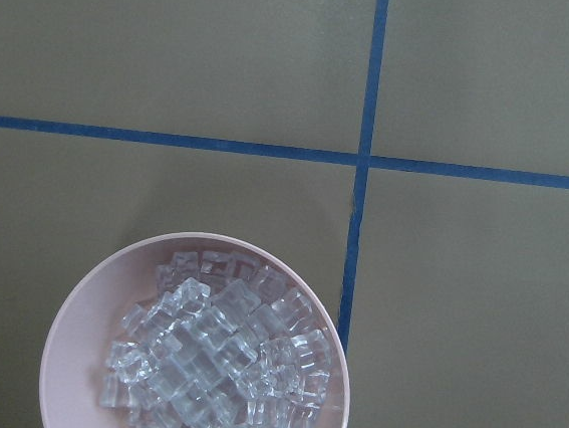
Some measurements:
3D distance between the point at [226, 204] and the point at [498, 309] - 240 mm
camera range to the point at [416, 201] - 383 mm
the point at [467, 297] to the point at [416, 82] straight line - 182 mm
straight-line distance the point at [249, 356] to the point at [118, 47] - 286 mm
